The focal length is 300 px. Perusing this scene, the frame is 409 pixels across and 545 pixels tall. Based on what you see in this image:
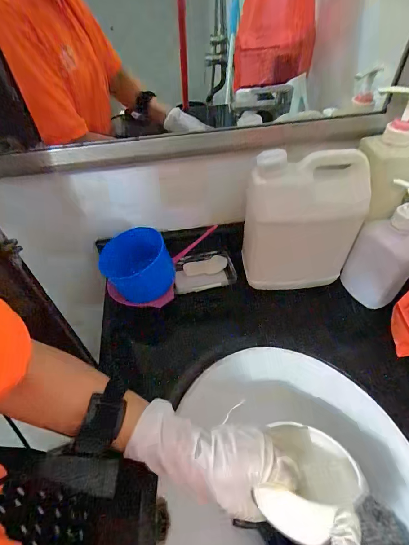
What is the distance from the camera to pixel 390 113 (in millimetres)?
406

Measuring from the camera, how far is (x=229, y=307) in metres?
0.506

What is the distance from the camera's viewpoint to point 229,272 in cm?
53.2

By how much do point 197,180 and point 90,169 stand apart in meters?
0.156

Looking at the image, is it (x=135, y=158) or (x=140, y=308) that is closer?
(x=135, y=158)

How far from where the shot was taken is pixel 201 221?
0.523 meters

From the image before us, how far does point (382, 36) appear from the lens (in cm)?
55.8

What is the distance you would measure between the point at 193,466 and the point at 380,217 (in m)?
0.425

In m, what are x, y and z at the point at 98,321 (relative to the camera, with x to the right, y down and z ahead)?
(-0.229, 0.105, 0.645)

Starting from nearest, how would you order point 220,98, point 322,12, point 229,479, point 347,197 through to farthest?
point 229,479, point 347,197, point 322,12, point 220,98

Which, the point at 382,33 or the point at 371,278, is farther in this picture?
the point at 382,33

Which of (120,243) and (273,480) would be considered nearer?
(273,480)

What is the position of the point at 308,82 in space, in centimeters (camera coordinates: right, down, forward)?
(24.3, -44.7, 70.3)

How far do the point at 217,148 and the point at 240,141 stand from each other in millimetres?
33

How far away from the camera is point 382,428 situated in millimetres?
422

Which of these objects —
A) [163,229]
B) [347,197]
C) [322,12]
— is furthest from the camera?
[322,12]

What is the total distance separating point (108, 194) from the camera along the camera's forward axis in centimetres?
46.3

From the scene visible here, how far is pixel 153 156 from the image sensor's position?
0.411 meters

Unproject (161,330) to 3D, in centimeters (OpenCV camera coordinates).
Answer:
(-6.7, 9.0, 46.5)

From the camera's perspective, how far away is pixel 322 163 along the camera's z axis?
0.398 m

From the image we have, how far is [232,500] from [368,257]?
14.28 inches

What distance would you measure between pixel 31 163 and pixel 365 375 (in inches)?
22.64

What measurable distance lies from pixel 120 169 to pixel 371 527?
49.1 centimetres
